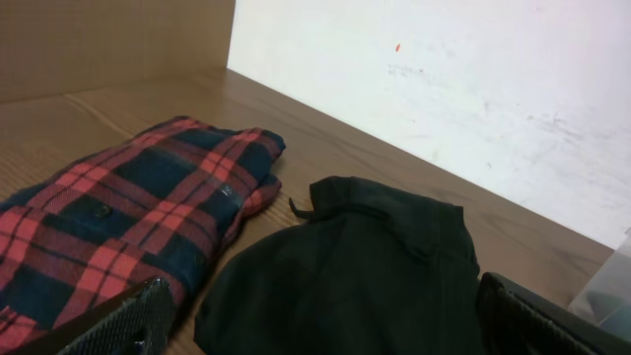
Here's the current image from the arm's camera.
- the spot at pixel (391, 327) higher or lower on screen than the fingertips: lower
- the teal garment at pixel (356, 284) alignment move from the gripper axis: 31 millimeters to the right and 113 millimeters down
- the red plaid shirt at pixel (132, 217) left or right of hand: left
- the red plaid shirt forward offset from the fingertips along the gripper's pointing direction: 130 millimeters
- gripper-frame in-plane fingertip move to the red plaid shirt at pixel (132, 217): 138 millimeters to the left and 59 millimeters down
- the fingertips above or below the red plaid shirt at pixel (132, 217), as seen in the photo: below
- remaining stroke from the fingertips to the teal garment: 118 millimeters
